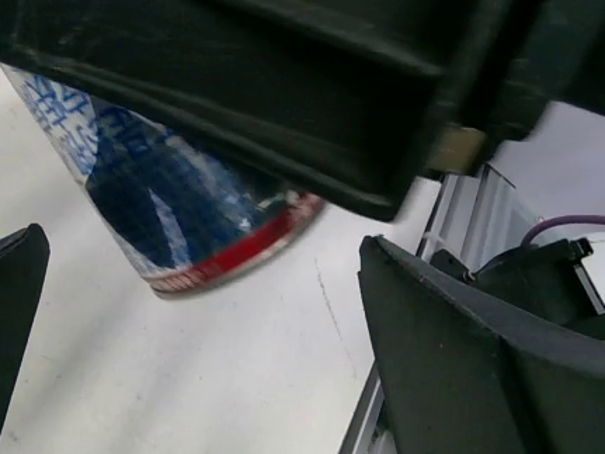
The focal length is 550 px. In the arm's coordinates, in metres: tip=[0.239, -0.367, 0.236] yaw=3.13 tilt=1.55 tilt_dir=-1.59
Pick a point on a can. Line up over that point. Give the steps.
Can: pixel (191, 217)
Spot straight below the gripper: (200, 244)
Offset right in the image ≈ -0.018 m
Offset up in the image ≈ -0.019 m (measured parallel to the ground, though from here the point appears above the landing spot)
Image right, in the arm's axes = (cos(yaw), sin(yaw)) = (cos(3.13), sin(3.13)) = (-1.000, 0.012)
Image up, in the arm's axes = (-sin(yaw), cos(yaw)) = (-0.012, -1.000)
Move = offset right × image right + offset up × image up = -0.018 × (-1.000, 0.012) + (-0.019) × (-0.012, -1.000) = (0.018, 0.019) m
Goal = tip + move = (0.239, -0.367) + (0.018, 0.019) = (0.257, -0.348) m
Distance to move = √(0.018² + 0.019²) = 0.026 m
Lined up before moving (within 0.02 m)? 0.026 ≥ 0.02, so no
